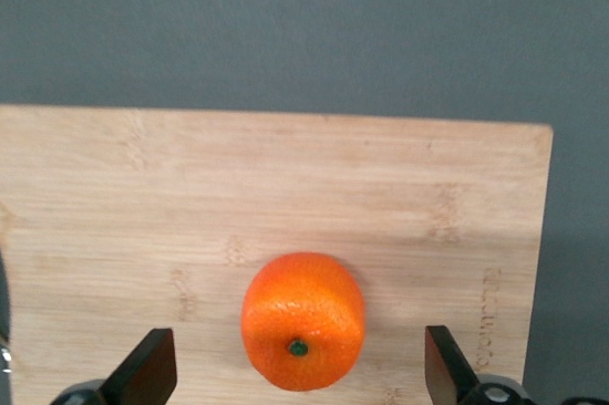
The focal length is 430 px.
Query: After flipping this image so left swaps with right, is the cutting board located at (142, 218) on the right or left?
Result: Right
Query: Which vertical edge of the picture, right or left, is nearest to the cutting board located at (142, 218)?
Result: Left
